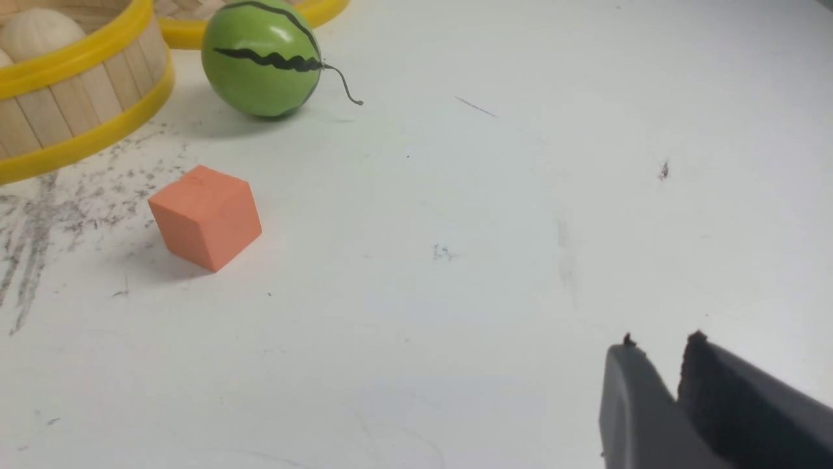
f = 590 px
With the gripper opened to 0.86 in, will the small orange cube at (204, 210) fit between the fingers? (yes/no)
No.
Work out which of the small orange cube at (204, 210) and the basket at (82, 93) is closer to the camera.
Should be the small orange cube.
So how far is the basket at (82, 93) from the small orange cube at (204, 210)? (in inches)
Approximately 5.9 in.
